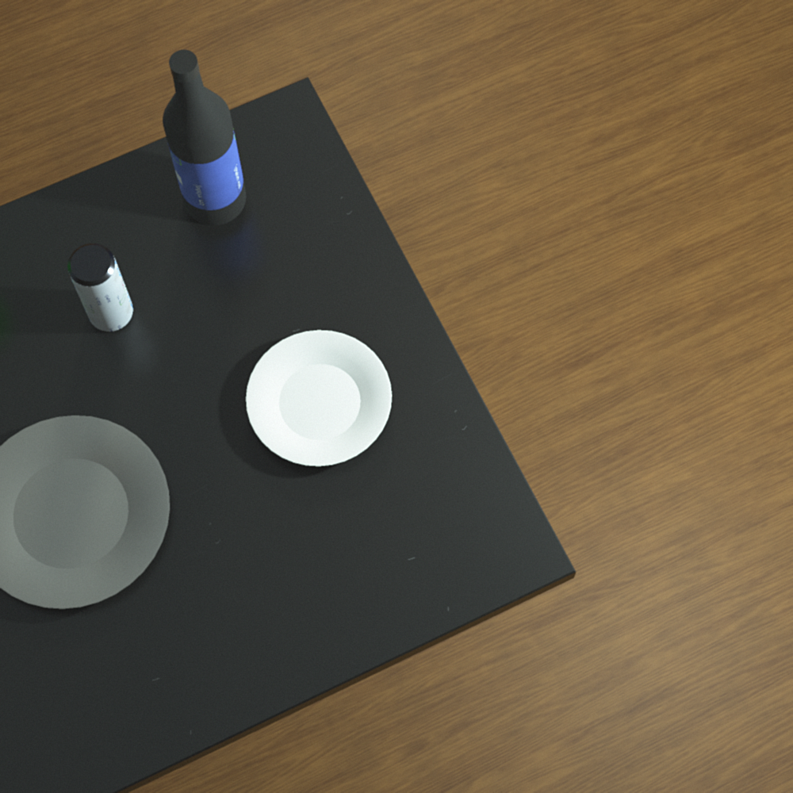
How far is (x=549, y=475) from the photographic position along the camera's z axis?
102.66 inches

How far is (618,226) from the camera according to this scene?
9.073 feet

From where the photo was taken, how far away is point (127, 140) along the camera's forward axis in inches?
111.57

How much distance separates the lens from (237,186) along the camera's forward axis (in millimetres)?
1963

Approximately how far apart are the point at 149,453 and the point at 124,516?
0.08 meters

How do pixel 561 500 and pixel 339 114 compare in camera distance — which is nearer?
pixel 561 500

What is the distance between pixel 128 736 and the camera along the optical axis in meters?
1.79

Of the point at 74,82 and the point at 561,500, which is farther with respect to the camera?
the point at 74,82

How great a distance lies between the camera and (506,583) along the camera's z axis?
1.84 m

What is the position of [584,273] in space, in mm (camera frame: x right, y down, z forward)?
(311, -202, 2734)

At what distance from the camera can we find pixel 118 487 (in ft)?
6.19

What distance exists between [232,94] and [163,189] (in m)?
0.88

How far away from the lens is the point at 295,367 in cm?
193.6

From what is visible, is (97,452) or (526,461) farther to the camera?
(526,461)

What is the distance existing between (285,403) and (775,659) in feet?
3.23

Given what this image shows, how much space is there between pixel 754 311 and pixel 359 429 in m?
1.03

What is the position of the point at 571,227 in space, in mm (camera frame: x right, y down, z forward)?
(292, -282, 2766)
